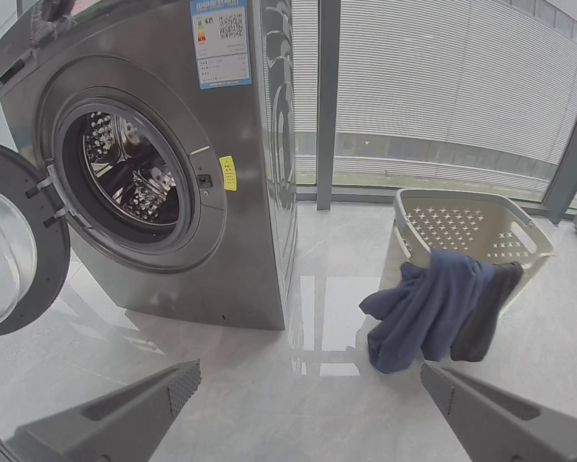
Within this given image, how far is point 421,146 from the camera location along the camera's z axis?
1032 millimetres

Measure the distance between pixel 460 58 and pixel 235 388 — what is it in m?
1.465

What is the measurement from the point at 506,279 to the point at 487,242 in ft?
0.956

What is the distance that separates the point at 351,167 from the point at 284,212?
2.487ft

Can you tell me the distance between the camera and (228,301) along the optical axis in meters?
0.565

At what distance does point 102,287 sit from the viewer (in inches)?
24.92

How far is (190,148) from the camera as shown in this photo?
33.6 centimetres

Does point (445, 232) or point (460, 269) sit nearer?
point (460, 269)

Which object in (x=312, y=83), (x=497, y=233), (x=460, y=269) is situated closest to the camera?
(x=460, y=269)

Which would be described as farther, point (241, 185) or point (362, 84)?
point (362, 84)

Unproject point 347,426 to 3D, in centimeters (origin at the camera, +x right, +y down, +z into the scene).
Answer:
(12.9, 45.0, 43.3)

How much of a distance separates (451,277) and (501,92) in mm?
1131

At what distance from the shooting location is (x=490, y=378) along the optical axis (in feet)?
1.470

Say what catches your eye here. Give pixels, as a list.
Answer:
- grey slatted building (451, 2)

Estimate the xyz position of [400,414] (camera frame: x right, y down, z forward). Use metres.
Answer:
(0.261, 0.439, 0.435)

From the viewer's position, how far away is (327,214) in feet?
3.584

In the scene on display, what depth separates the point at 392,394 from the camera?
47.7cm

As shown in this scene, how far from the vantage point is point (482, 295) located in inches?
14.56
